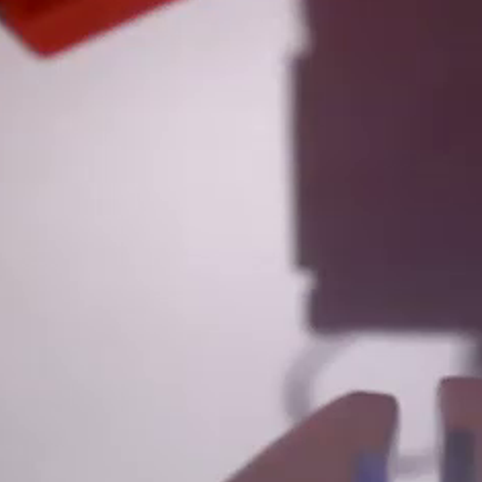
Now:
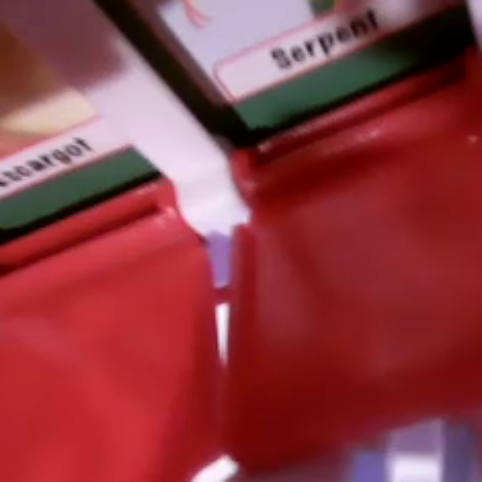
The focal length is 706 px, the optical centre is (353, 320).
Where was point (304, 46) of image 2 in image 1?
out of view
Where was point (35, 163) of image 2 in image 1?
out of view
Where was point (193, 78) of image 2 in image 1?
out of view
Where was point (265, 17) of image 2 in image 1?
out of view
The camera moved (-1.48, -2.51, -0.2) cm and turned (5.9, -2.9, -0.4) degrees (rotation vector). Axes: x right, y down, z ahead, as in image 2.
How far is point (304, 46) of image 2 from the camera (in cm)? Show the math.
In image 1: out of view, so can't triangulate
Depth by eye ≈ 6.4 cm
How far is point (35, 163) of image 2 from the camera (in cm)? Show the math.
In image 1: out of view, so can't triangulate
Depth by eye ≈ 7.1 cm
